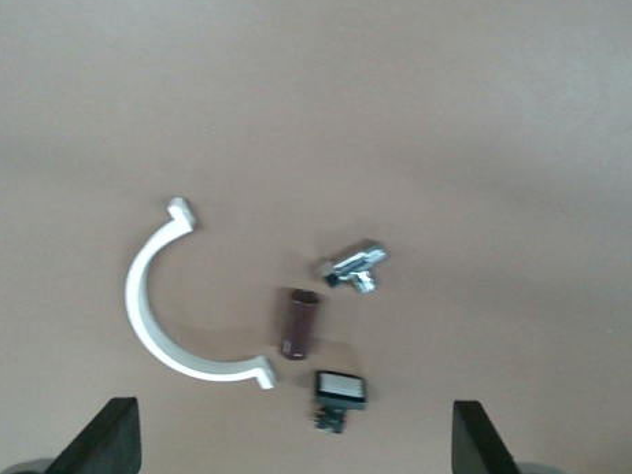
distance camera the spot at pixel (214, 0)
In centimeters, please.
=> 42.8 cm
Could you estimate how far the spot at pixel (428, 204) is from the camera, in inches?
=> 19.0 in
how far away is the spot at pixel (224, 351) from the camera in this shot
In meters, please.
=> 0.528 m
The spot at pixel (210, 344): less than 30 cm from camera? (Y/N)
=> N
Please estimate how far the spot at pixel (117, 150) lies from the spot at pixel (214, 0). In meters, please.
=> 0.152 m
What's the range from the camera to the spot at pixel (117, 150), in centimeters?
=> 46.6 cm
